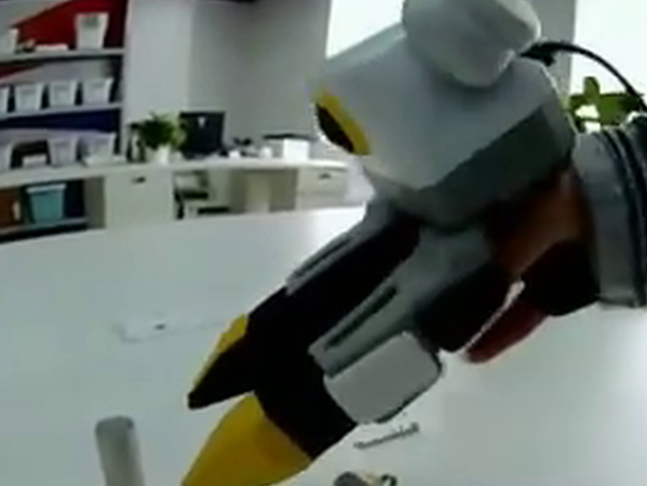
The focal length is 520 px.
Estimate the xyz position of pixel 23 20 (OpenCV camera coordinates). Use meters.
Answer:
(-3.081, -2.562, 4.583)

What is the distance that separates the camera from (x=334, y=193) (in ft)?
11.642

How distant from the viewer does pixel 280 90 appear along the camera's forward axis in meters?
5.394

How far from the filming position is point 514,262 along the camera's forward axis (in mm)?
167

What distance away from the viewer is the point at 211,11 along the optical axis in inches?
219.14

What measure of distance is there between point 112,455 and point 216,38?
19.909 feet

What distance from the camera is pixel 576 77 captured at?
8.315 feet

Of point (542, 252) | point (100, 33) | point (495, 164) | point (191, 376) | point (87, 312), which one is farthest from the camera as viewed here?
point (100, 33)

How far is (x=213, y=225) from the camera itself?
3.513ft

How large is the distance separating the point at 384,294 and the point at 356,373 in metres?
0.028

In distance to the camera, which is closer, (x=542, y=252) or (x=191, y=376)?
(x=542, y=252)

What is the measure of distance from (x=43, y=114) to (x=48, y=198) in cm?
90.6

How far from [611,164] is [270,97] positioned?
221.20 inches

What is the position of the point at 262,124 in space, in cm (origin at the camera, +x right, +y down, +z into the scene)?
(-65.1, -132.8, 568.7)

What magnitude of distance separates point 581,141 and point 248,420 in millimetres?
157

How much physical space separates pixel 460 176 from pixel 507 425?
27.5cm

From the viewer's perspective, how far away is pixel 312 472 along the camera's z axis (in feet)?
0.948

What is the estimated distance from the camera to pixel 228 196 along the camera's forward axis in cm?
427.6

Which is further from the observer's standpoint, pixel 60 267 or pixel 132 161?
pixel 132 161

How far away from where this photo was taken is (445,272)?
0.517 feet

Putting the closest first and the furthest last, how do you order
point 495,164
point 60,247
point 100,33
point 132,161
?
point 495,164, point 60,247, point 132,161, point 100,33

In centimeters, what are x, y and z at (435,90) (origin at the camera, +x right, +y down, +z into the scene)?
(3.2, -4.6, 14.7)
